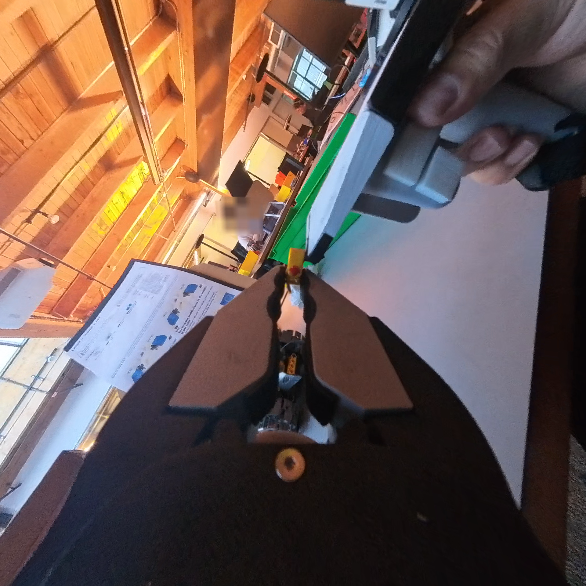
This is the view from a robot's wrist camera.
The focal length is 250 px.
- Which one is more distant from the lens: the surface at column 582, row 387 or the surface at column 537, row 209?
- The surface at column 537, row 209.
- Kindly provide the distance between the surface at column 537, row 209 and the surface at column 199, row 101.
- 236.2 inches.
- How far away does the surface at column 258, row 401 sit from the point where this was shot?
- 2.8 inches.
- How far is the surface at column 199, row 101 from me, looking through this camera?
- 181.5 inches.
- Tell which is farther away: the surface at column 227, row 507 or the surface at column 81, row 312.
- The surface at column 81, row 312.
